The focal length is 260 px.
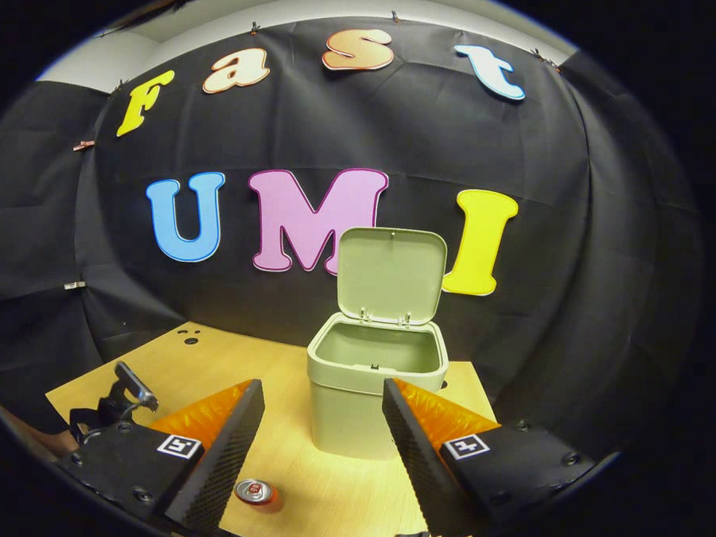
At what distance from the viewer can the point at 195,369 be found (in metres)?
0.22

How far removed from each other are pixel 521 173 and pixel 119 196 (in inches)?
19.79

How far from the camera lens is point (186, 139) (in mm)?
208

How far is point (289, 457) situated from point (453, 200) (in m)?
0.28

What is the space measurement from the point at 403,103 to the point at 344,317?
221 mm

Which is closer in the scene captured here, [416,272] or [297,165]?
[416,272]

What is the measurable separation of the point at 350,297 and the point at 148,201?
0.29m

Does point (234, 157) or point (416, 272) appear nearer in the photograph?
point (416, 272)

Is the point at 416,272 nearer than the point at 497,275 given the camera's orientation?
Yes

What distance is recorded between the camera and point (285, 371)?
0.818 ft

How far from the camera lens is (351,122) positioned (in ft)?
0.65

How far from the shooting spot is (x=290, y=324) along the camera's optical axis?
0.930ft

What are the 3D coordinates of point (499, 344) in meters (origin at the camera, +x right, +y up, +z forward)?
(0.172, -0.099, 0.258)

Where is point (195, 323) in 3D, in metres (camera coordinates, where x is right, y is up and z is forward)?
(-0.240, -0.093, 0.315)

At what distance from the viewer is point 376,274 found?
16.5 cm

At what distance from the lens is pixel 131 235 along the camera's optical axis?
9.70 inches

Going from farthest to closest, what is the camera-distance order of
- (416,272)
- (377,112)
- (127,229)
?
(127,229) > (377,112) > (416,272)

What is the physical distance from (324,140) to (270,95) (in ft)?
0.30

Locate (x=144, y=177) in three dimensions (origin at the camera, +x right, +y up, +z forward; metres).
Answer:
(-0.270, 0.139, 0.222)

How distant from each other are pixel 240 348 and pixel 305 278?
13.9 centimetres

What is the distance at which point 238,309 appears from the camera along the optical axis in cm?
28.3

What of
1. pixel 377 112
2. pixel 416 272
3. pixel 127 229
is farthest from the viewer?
pixel 127 229

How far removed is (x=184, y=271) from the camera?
0.865 feet
